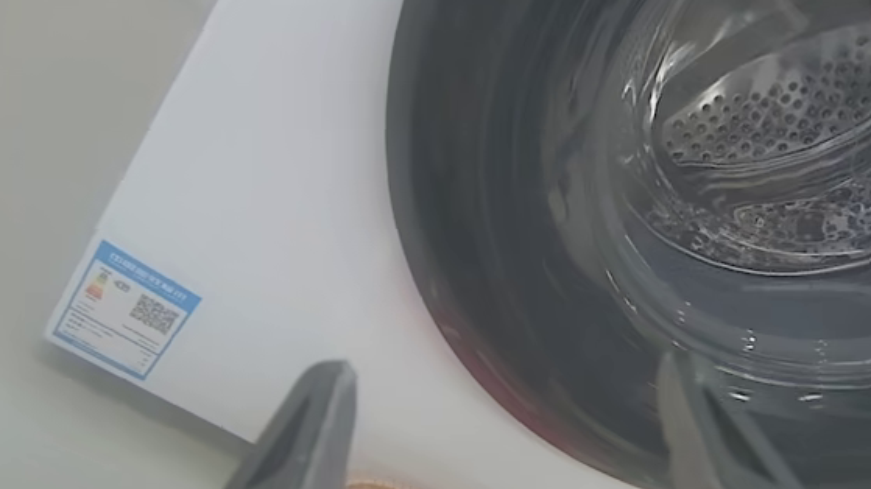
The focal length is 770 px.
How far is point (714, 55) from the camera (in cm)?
38.5
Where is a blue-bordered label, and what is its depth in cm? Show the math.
Position in the image: (128, 309)
Opposite edges: (77, 286), (170, 343)
Size in pixels = √((170 − 77)² + (343 − 286)²) = 109 px
Real size ≈ 6.6 cm
Distance = focal length × real size / size in pixels = 770 × 6.6 / 109 = 46.6 cm
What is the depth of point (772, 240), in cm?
44.9
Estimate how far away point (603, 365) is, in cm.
43.5
